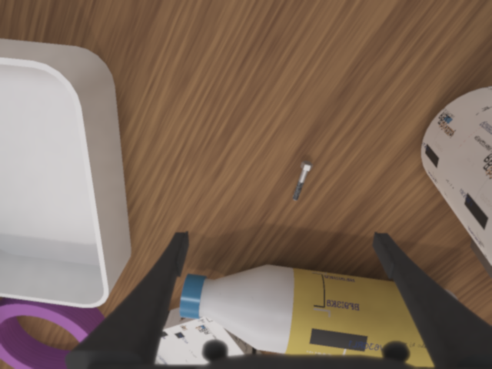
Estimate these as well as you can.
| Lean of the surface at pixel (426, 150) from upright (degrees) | 0 deg |
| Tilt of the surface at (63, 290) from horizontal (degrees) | 90 deg |
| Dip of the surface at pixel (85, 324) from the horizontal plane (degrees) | 89 deg |
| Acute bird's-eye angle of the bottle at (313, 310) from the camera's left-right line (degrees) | 5 deg |
